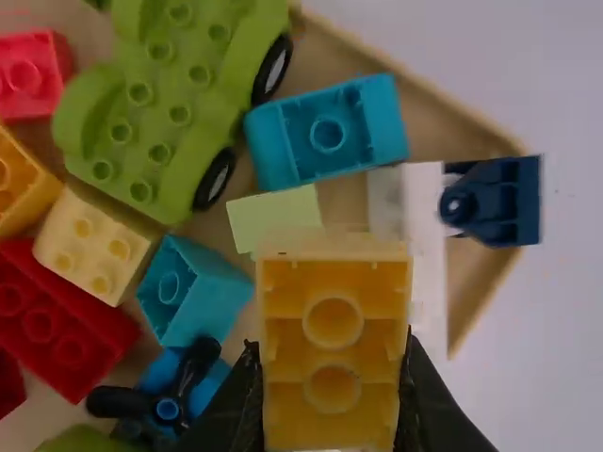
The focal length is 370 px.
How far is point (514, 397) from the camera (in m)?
0.178
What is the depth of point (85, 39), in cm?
15.6
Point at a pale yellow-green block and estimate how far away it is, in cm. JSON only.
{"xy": [256, 216], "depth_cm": 13.5}
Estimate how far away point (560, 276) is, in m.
0.170
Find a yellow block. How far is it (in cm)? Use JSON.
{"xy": [334, 291], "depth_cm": 7.3}
